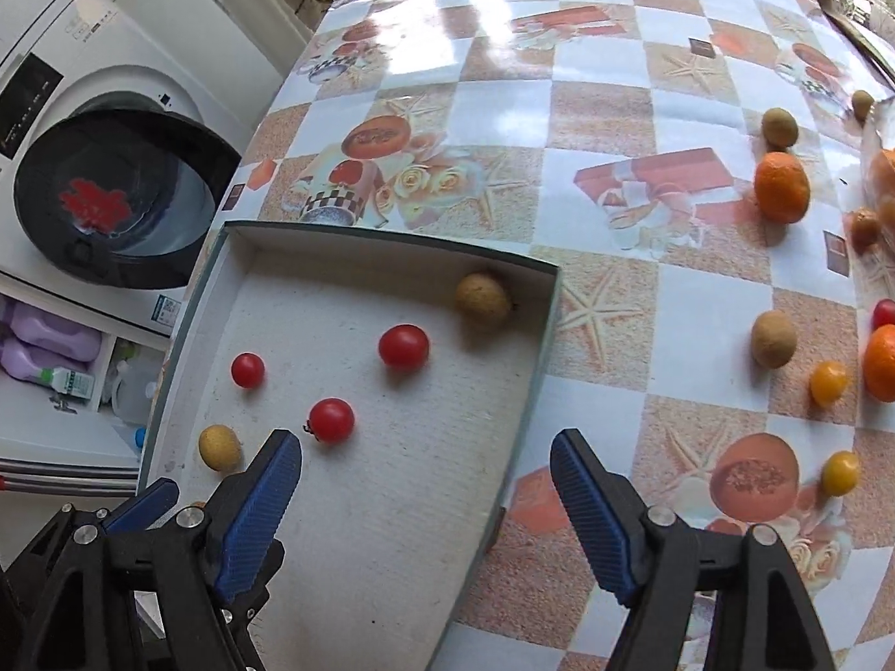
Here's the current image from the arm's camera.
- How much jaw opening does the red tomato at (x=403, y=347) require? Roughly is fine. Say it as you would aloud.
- twenty-three millimetres
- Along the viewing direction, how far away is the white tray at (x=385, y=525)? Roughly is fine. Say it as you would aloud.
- one hundred seventy-four millimetres
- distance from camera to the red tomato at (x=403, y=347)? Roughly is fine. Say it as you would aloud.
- one hundred seventy-seven millimetres
